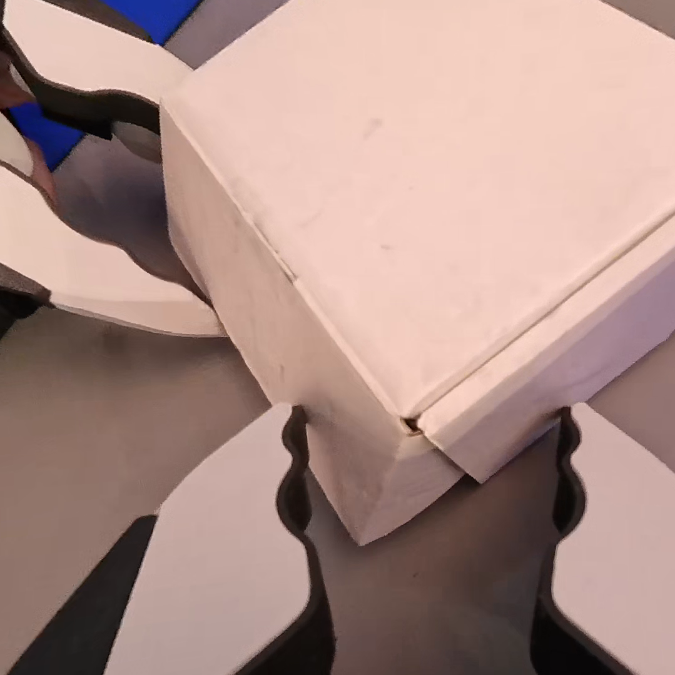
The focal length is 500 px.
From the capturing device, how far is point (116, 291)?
191 mm

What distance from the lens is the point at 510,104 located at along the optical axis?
132 mm

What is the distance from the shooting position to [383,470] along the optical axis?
0.114 metres

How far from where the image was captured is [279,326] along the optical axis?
0.146 m

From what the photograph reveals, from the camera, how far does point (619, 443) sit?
9.7 cm

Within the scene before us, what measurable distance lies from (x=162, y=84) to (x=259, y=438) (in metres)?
0.153

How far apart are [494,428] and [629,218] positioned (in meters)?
0.054

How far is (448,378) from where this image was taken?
10.3 centimetres

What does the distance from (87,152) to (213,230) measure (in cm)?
19.0

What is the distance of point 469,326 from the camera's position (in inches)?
4.19

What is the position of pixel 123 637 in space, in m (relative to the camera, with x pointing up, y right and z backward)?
(-0.041, -0.029, -0.070)

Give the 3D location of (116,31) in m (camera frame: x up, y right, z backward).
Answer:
(0.100, -0.070, -0.213)

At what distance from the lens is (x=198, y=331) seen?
20.3 cm

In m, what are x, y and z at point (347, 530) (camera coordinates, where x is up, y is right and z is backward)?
(-0.063, 0.003, -0.158)

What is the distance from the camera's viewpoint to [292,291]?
0.434 ft
